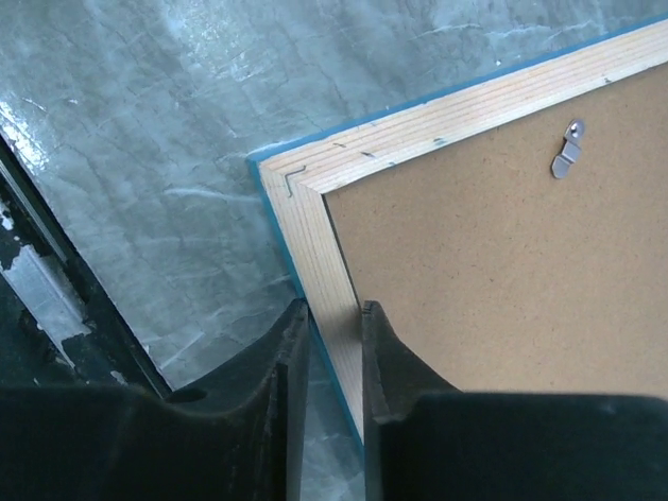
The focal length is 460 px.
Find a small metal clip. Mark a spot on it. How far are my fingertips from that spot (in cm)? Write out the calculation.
Where the fingertips would meet: pixel (336, 310), depth: about 14.9 cm
Small metal clip: pixel (569, 154), depth: about 17.1 cm
Forward = object depth - fingertip depth = 17.1 - 14.9 = 2.2 cm
Right of the fingertips: about 8.6 cm
Down from the fingertips: about -5.5 cm
Distance = sqrt(forward^2 + right^2 + down^2) = sqrt(2.2^2 + 8.6^2 + (-5.5)^2) = 10.4 cm
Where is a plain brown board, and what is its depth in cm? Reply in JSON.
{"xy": [600, 281], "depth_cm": 19.2}
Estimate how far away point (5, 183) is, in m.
0.123
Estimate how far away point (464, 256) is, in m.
0.166
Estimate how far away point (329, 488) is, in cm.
18.2
